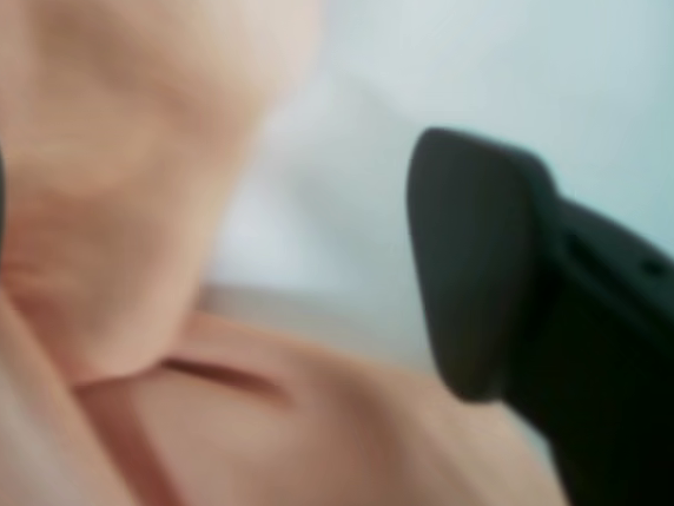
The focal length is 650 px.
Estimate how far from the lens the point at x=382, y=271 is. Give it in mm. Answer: 133
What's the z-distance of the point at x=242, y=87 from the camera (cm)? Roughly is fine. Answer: 14
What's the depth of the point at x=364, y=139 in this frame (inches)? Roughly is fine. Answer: 5
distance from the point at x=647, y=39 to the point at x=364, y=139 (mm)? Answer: 52
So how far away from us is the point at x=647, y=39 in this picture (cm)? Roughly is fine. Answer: 13
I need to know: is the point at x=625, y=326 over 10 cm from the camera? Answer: no
